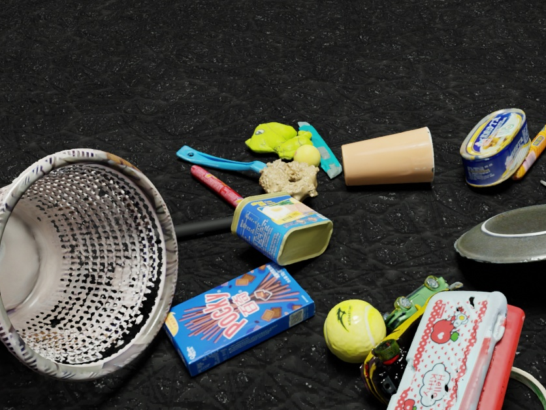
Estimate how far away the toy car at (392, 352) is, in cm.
61.0
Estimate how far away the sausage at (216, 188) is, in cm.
86.9
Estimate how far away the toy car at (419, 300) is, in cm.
66.2
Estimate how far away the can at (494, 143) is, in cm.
85.9
